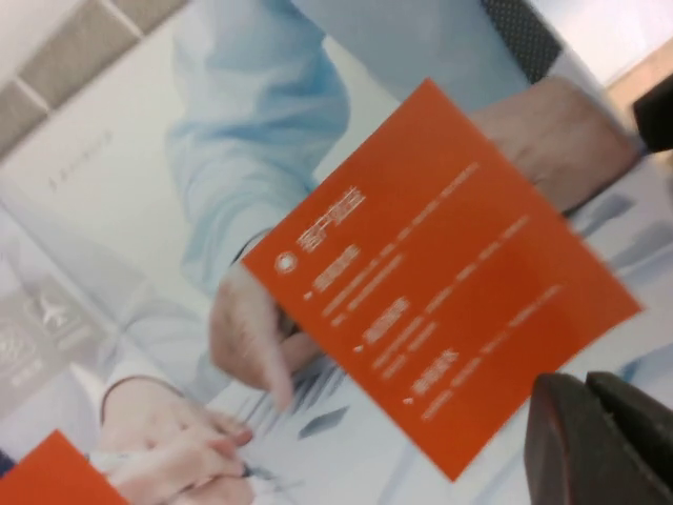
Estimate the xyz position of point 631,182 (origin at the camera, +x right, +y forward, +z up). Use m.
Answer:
(0.138, 0.297, 0.036)

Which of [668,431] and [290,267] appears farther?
[290,267]

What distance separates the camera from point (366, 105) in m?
0.278

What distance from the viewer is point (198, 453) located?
0.819ft

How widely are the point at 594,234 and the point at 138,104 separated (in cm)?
20.8

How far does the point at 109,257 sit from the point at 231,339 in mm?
59

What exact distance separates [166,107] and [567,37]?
18.7 cm

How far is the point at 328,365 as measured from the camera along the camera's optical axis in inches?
10.41

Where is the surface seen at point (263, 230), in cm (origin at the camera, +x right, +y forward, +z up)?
(-2.9, 26.4, 1.2)

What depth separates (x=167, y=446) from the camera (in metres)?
0.247

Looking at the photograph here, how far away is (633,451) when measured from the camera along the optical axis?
8.4 centimetres

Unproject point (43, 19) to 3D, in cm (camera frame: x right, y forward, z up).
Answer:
(-11.6, 25.7, 9.7)

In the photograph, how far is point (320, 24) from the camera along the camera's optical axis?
27.6 centimetres

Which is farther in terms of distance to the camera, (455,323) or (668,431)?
(455,323)

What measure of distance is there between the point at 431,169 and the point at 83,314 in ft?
0.518

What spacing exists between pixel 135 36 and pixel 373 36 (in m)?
0.101

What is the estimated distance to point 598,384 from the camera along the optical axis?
0.341 feet

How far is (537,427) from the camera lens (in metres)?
0.111

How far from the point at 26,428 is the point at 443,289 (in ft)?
0.567

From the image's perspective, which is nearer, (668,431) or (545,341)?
(668,431)

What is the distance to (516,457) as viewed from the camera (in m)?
0.275
